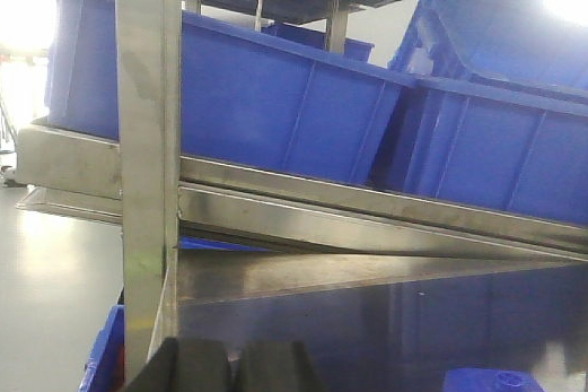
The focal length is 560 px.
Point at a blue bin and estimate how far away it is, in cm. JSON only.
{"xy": [483, 146], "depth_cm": 70.7}
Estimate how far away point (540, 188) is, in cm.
73.0
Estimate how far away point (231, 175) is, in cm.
66.3
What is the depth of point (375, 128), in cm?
74.9
